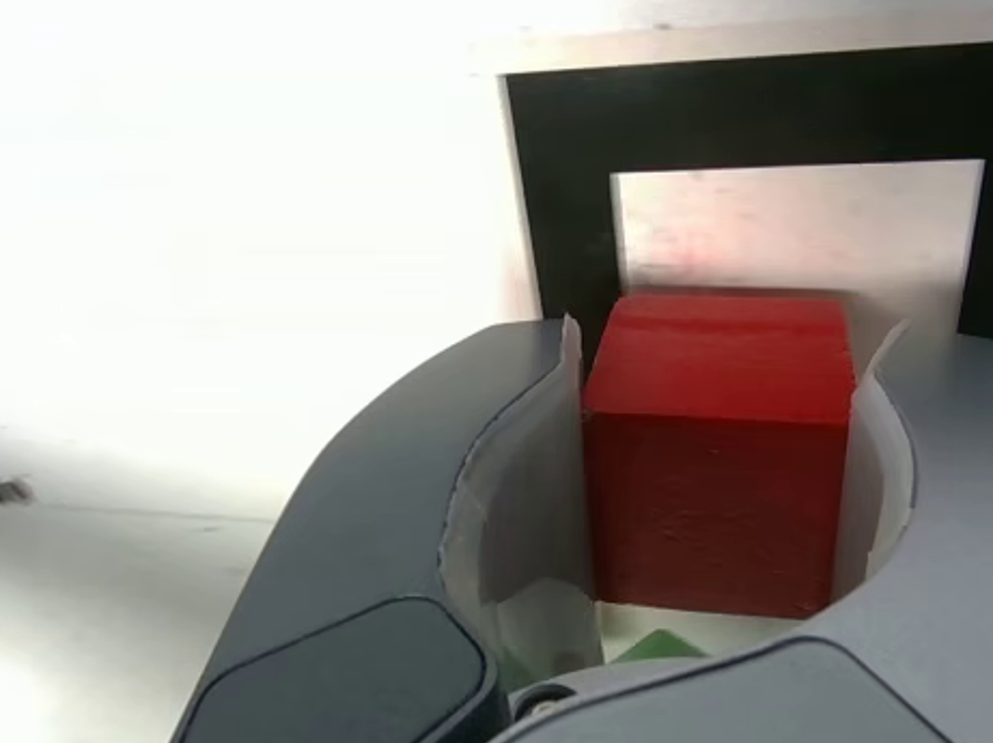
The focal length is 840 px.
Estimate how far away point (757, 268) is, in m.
0.156
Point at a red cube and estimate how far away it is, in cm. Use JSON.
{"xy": [718, 449], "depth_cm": 12.1}
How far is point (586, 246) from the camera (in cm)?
16.0
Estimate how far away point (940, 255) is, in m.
0.148
